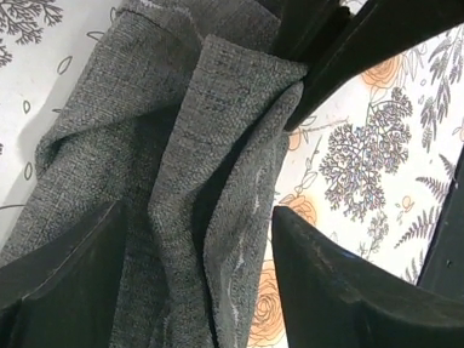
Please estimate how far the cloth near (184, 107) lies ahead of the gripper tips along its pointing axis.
0.014 meters
